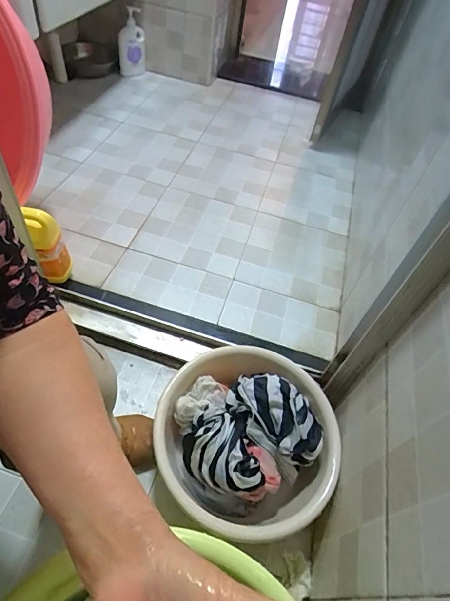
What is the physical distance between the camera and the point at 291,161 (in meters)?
1.339

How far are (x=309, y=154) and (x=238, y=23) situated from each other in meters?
0.929

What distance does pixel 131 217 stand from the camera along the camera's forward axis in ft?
3.561

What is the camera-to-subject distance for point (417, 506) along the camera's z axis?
0.397 m

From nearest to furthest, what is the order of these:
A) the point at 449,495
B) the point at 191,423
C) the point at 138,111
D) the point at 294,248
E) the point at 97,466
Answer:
the point at 97,466 < the point at 449,495 < the point at 191,423 < the point at 294,248 < the point at 138,111

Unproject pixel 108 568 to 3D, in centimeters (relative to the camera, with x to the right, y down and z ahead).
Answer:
(-7.3, 16.6, 24.4)

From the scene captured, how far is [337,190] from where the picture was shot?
1262mm

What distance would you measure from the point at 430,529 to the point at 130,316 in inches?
25.94

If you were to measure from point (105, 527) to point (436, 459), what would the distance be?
0.325 meters

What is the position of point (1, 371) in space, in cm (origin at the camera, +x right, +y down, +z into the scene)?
(-16.8, 5.3, 28.4)

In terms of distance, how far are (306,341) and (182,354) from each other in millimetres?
294

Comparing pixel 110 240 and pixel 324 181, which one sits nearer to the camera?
pixel 110 240

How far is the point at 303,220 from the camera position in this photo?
3.836ft

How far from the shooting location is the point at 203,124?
1.423 metres

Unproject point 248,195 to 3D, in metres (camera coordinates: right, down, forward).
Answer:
(0.076, -0.345, 1.231)

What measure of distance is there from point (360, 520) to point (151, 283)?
0.651 metres

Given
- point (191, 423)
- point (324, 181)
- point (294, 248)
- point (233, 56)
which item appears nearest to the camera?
point (191, 423)

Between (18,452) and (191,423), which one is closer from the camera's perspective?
(18,452)

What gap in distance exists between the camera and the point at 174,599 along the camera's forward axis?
23.0 cm

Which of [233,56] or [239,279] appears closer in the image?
[239,279]

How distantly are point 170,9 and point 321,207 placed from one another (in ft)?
3.306

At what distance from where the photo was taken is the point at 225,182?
4.095 feet

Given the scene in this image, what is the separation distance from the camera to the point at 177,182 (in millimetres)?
1212
